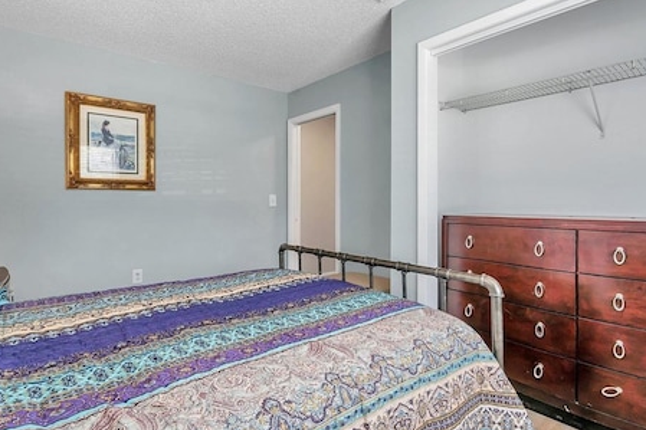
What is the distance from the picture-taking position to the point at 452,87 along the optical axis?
2907 mm

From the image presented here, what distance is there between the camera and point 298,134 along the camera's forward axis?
4301 millimetres

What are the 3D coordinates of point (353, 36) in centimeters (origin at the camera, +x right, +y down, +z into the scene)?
(23, -142, 287)

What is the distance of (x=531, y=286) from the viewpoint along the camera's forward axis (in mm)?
2055

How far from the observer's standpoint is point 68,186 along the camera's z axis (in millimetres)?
2943

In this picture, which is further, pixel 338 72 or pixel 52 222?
pixel 338 72

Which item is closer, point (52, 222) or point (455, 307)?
point (455, 307)

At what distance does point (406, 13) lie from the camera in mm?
2376

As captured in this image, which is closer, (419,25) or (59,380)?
(59,380)

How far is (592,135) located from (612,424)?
1.57m

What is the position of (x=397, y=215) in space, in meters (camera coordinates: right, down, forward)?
(0.50, -0.01, 2.51)

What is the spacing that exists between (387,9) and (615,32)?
53.2 inches

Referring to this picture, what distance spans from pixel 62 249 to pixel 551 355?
3446mm

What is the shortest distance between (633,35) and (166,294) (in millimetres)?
2891

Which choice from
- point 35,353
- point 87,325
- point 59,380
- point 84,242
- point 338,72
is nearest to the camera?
point 59,380

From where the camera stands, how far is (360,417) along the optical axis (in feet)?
3.22

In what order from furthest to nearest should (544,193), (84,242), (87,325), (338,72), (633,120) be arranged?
(338,72), (84,242), (544,193), (633,120), (87,325)

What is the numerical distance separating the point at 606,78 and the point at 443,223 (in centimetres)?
123

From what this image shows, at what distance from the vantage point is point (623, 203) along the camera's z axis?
2180 mm

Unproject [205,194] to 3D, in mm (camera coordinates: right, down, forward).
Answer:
(-1190, -211, 3679)

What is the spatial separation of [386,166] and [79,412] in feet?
9.38

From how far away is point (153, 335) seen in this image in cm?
123

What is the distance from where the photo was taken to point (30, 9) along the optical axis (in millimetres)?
2359
